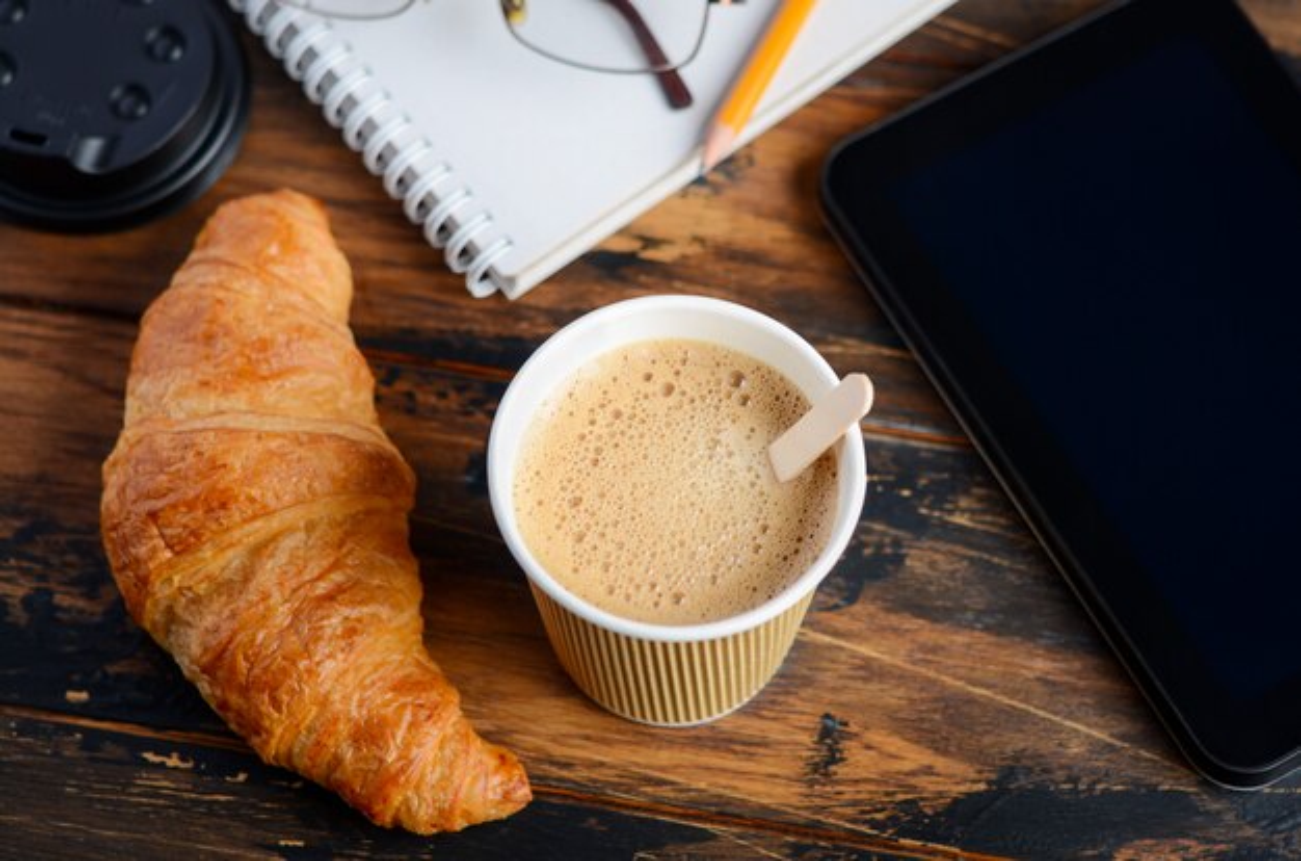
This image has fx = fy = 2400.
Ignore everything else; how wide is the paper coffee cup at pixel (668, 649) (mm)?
80mm
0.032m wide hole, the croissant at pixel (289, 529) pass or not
no
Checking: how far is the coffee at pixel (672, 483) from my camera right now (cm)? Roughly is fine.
53cm
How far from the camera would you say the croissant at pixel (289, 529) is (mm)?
551mm
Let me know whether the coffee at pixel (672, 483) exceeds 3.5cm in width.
yes
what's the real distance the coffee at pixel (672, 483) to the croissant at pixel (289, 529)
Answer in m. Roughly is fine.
0.09m
